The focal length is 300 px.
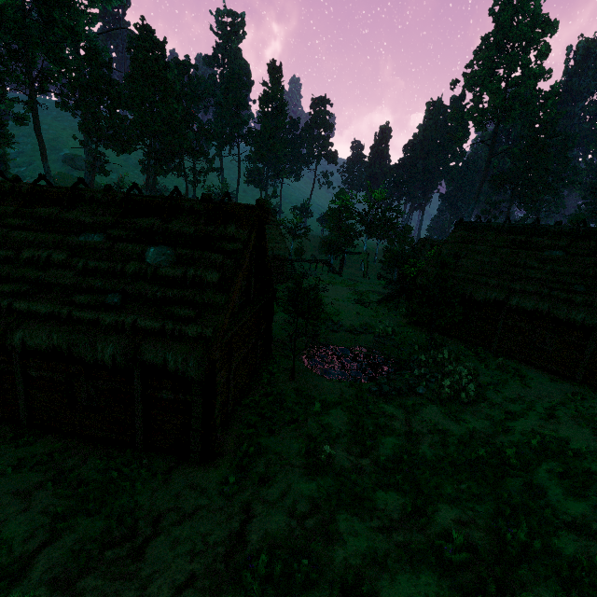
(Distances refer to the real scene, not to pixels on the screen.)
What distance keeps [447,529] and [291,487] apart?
3797 millimetres

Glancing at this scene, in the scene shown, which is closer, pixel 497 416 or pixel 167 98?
pixel 497 416

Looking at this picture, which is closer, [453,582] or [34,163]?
[453,582]

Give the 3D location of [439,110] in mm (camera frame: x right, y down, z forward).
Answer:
(33496, -44550, 70750)

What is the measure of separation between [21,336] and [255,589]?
29.2 feet

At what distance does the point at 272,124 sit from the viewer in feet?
219

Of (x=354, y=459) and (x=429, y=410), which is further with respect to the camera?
(x=429, y=410)

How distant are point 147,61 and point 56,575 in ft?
188

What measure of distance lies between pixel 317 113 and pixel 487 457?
247ft

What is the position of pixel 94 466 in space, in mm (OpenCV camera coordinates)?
(-5788, 4781, 8477)

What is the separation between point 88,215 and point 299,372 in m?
11.5

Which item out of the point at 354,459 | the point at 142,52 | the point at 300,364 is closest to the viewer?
the point at 354,459

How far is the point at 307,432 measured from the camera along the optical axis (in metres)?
10.3

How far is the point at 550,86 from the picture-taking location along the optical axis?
55.8 meters

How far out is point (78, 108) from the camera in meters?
39.5

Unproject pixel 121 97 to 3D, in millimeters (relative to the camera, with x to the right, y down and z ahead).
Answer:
(-25390, -28874, 42875)

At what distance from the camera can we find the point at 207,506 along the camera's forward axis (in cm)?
763

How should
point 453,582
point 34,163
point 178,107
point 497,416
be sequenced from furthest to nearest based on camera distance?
point 34,163 → point 178,107 → point 497,416 → point 453,582

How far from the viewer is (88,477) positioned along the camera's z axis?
8.12m

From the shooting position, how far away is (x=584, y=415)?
11.1 metres

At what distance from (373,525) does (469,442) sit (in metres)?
5.74

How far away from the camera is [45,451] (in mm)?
8859

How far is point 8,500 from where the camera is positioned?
23.9 feet
